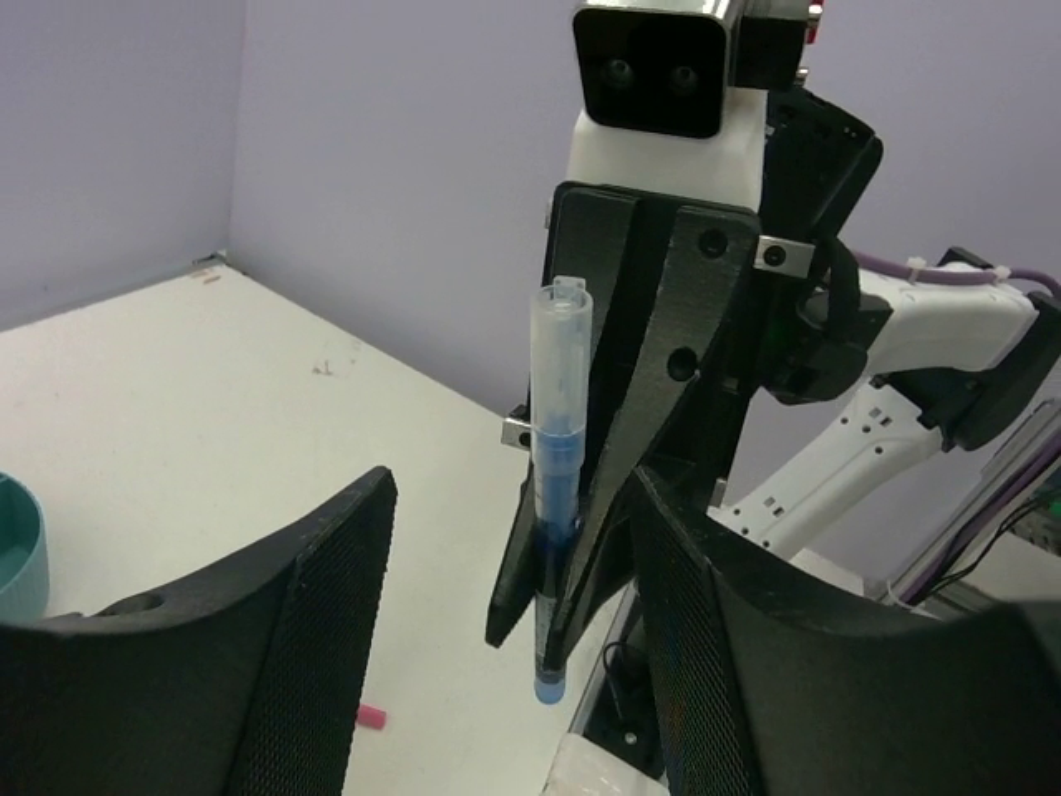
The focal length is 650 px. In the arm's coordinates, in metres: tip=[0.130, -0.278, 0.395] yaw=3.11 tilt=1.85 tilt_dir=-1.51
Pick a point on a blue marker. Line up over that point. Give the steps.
Blue marker: at (561, 314)
Spot straight below the gripper: (505, 509)
Offset right in the picture ≈ -0.005 m, after correcting for the viewing angle (in raw pixels, the point is right of the landing spot)
Offset up in the picture ≈ -0.006 m, after correcting for the viewing angle (in raw pixels, the point is above the landing spot)
Picture right, in the arm's axes = (cos(yaw), sin(yaw)) = (cos(3.11), sin(3.11)) = (-1.000, 0.032)
Picture up, in the arm's axes = (-sin(yaw), cos(yaw)) = (-0.032, -1.000)
Move = offset right * picture right + offset up * picture up = -0.005 * (-1.000, 0.032) + (-0.006) * (-0.032, -1.000) = (0.005, 0.006) m
New position = tip + move = (0.130, -0.278) + (0.005, 0.006) = (0.135, -0.272) m
Length of the move = sqrt(0.005^2 + 0.006^2) = 0.008 m
Already lined up (within 0.02 m)? 0.008 < 0.02, so yes
